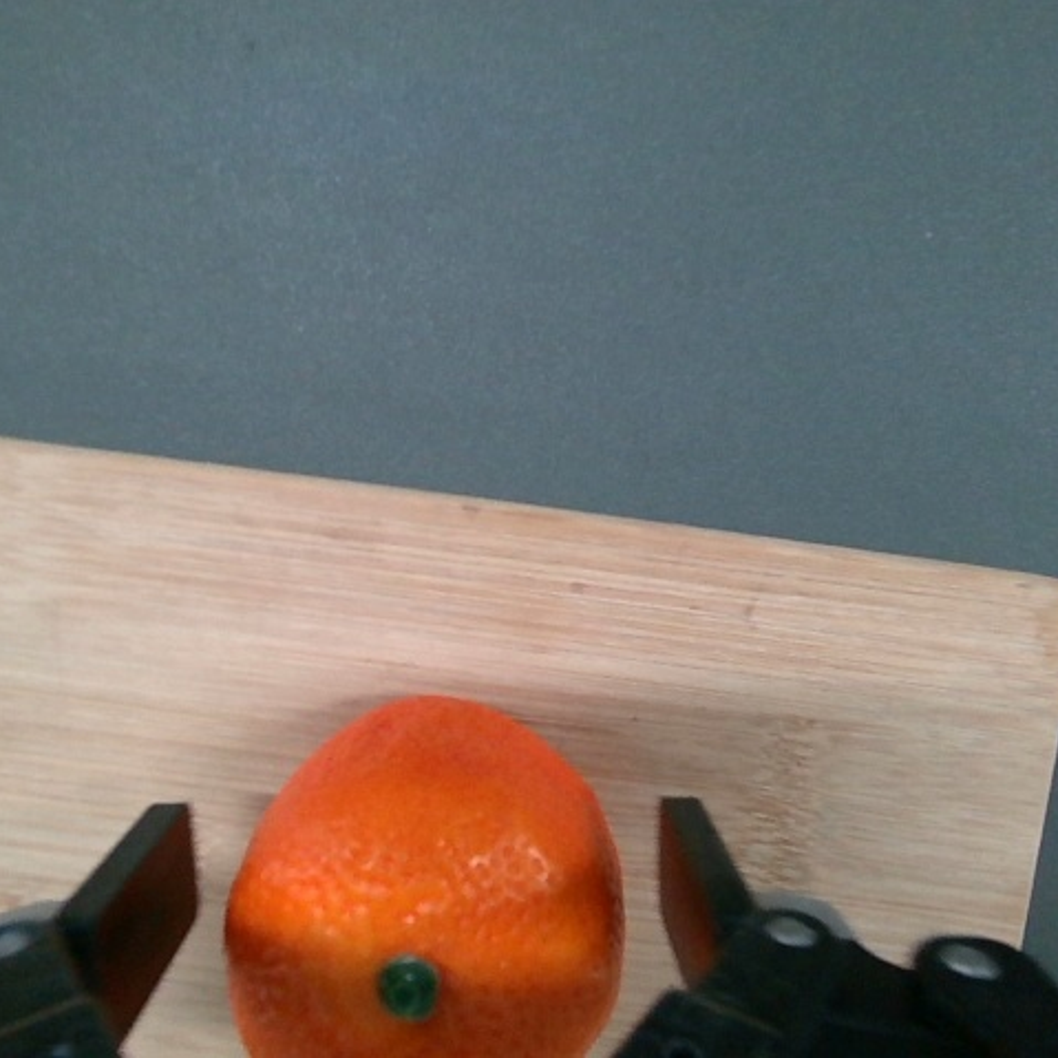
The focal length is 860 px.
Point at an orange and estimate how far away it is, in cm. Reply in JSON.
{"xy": [425, 904], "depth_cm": 12.3}
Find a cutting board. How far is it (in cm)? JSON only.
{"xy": [32, 643], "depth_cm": 17.9}
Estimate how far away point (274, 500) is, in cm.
17.6
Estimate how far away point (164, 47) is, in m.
0.183
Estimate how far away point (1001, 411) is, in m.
0.187
